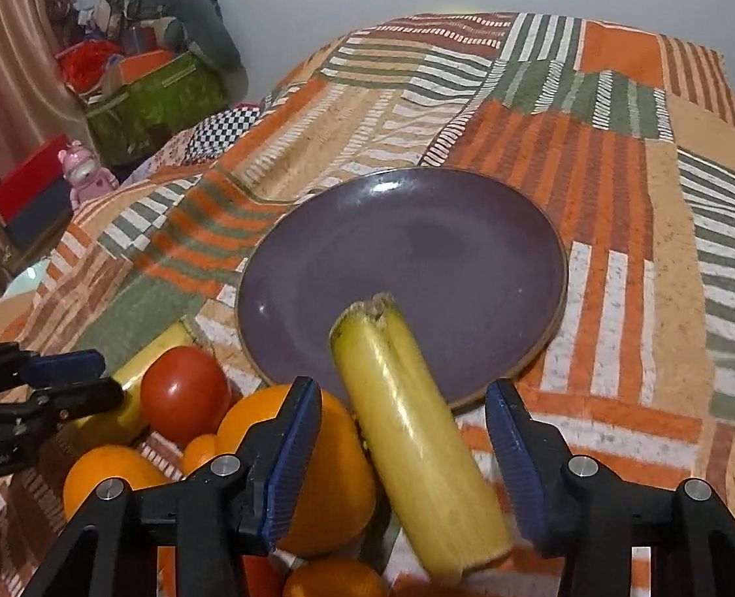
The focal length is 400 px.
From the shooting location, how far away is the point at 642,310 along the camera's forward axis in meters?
0.183

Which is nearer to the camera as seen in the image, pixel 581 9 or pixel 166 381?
pixel 166 381

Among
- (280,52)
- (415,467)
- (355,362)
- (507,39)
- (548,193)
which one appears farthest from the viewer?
(280,52)

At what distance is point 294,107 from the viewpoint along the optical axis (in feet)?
1.324

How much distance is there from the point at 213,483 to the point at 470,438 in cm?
12.0

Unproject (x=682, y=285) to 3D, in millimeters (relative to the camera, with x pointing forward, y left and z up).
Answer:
(186, -186, 7)

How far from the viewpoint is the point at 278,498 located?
7.3 centimetres

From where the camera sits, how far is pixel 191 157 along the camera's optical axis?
856 mm

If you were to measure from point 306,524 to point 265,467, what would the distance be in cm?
5.8

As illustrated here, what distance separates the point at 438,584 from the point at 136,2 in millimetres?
1840

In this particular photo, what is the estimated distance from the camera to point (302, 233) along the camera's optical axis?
27.8 cm

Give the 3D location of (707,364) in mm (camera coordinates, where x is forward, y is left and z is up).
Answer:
(145, -166, -34)

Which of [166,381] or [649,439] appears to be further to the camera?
[166,381]

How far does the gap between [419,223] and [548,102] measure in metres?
0.225

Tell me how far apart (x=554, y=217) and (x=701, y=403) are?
0.514 ft

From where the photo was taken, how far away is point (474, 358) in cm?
18.7

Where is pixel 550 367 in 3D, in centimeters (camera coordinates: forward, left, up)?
(17.4, -8.5, -3.3)

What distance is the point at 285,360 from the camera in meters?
0.209

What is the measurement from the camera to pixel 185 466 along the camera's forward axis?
153 millimetres

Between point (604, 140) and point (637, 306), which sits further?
point (604, 140)

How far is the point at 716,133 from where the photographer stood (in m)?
0.292

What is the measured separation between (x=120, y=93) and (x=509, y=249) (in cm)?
149.8

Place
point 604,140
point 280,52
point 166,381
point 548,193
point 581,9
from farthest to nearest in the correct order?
point 280,52
point 581,9
point 604,140
point 548,193
point 166,381
